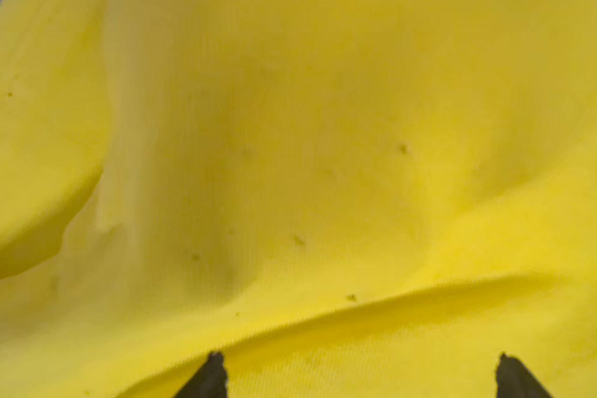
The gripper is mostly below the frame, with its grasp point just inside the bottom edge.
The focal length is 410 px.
For the fingertips to be even with the trousers located at (341,113), the arm must advance 5 cm.
Lining the jaws up with the trousers located at (341,113) requires a translation of 1 cm to the left and 5 cm up.
